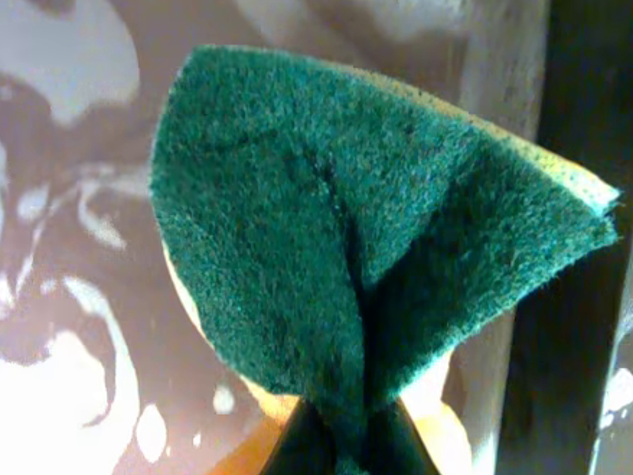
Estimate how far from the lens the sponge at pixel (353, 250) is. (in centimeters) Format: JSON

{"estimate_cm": 8.4}

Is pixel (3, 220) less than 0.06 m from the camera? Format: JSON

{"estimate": false}

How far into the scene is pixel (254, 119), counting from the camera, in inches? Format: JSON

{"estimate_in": 3.2}

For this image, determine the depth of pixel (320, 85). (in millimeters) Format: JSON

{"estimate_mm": 80}

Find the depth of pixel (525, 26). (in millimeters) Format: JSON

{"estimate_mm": 107}

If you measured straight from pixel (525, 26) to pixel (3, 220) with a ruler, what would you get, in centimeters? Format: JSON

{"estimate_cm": 13.5}

